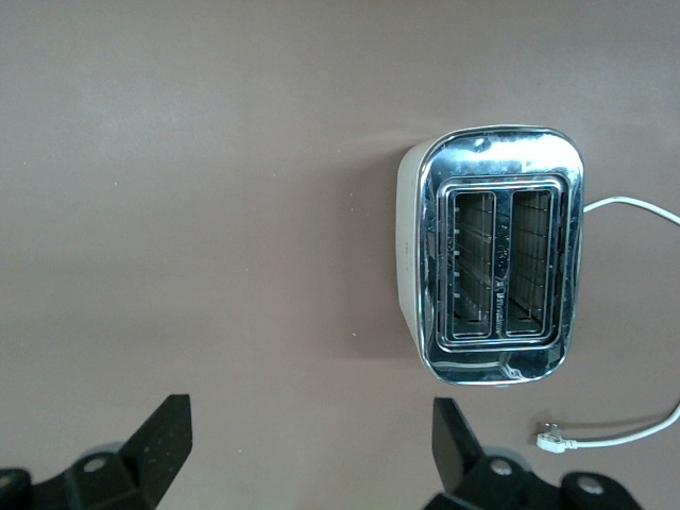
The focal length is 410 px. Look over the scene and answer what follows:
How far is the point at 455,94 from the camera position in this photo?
1.731 feet

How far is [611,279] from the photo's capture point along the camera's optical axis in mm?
574

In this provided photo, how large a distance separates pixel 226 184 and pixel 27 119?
27.3cm

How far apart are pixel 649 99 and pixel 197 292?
0.66 metres

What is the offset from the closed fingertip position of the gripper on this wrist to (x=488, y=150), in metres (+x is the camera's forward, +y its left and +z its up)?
(0.199, -0.140, 0.154)

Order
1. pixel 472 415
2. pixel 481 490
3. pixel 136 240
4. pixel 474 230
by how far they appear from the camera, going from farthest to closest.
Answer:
pixel 472 415, pixel 136 240, pixel 474 230, pixel 481 490

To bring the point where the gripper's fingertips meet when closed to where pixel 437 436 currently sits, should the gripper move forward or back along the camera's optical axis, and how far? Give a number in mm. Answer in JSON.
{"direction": "back", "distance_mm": 26}

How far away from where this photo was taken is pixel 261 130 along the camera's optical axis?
53.7cm

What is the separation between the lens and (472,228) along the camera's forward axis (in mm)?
424

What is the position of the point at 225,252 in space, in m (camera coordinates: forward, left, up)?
(0.567, 0.161, 0.006)

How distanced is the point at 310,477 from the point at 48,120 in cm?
62.9

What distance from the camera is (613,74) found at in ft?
1.71

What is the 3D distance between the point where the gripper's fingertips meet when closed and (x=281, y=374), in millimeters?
458

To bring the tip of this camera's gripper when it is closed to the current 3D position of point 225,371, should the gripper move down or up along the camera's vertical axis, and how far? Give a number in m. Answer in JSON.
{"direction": "down", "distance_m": 0.108}

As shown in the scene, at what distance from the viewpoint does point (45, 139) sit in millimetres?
539

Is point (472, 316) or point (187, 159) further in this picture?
point (187, 159)

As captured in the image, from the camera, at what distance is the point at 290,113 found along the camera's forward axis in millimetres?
533

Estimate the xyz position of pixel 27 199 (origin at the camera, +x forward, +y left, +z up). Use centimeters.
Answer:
(55.4, 42.9, 7.8)

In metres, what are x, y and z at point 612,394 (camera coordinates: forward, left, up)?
(0.607, -0.402, -0.206)

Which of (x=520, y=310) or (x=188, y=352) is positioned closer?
(x=520, y=310)

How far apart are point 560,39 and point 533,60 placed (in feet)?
0.13

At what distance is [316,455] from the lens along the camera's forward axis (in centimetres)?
62.6

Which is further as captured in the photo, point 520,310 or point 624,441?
point 624,441

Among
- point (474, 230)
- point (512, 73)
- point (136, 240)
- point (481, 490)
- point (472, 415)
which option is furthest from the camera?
point (472, 415)

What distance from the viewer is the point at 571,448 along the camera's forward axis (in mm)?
619

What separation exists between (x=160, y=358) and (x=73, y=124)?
13.39 inches

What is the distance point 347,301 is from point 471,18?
0.40 meters
